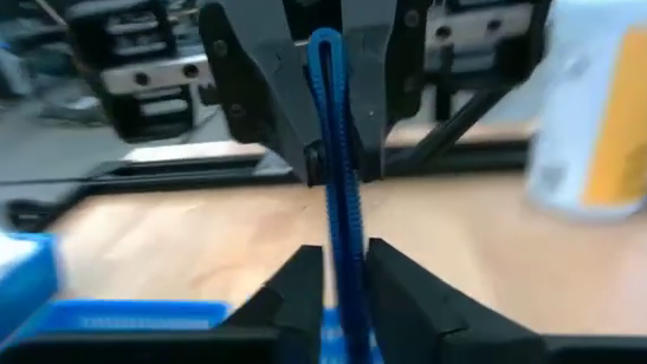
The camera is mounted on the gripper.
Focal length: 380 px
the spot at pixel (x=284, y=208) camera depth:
19.0 inches
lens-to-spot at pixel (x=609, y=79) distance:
13.0 inches
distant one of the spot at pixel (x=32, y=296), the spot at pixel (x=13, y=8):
the spot at pixel (x=13, y=8)
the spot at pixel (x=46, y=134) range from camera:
151.7 inches
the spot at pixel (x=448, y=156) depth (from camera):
20.5 inches
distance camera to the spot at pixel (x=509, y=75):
6.8 inches
